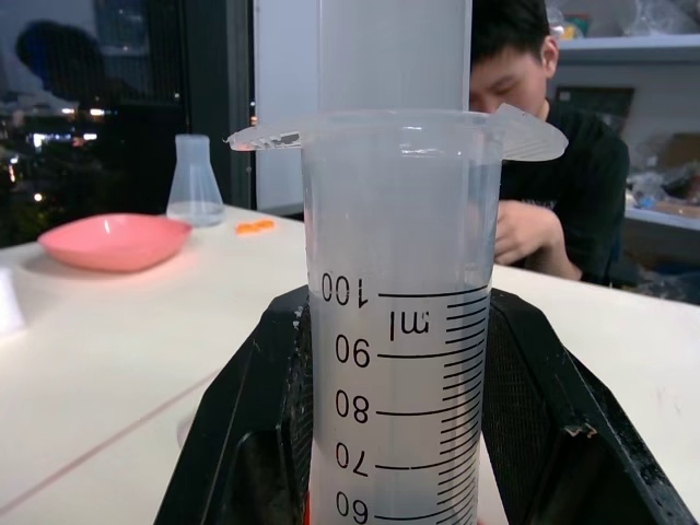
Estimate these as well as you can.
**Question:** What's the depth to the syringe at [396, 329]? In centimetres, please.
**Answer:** around 7 cm

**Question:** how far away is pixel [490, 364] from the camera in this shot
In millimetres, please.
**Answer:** around 81 mm

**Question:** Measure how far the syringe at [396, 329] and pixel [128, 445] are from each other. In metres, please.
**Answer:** around 0.25 m

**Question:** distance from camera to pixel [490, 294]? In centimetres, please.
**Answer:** around 8 cm

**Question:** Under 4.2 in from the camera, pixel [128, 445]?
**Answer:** no

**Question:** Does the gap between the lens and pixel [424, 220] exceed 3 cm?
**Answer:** yes

